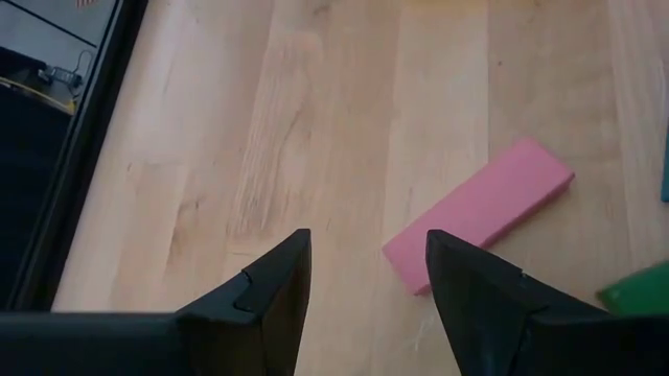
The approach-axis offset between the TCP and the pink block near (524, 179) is 3 centimetres.
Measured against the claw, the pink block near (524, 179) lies right.
